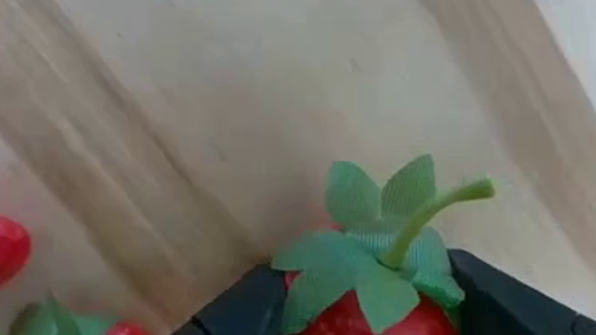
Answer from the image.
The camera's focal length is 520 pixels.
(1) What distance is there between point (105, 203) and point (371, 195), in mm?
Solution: 54
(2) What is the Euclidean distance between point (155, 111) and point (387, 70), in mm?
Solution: 47
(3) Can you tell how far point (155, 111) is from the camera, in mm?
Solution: 106
